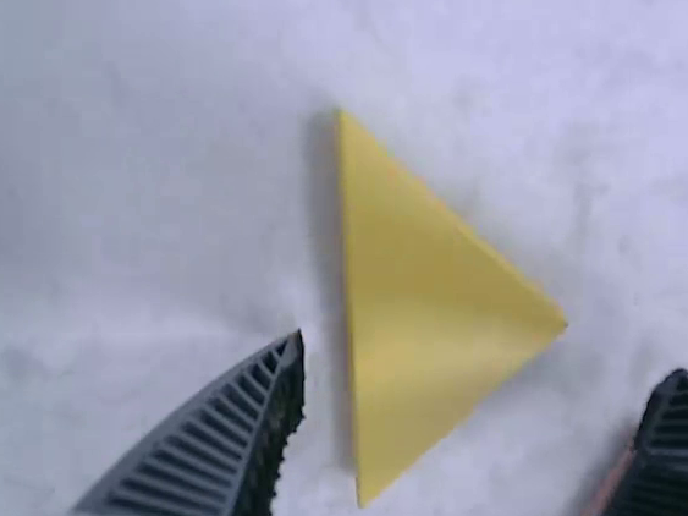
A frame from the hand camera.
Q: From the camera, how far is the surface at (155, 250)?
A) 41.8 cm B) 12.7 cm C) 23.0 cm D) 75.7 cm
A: B
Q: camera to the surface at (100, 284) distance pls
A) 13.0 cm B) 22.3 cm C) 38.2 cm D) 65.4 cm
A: A
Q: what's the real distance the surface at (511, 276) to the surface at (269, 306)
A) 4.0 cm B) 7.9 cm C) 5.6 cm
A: C
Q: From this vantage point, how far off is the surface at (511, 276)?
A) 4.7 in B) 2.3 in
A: A
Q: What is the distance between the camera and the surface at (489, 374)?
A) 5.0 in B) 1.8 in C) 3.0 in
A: A
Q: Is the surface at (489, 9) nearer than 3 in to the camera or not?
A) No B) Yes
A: A
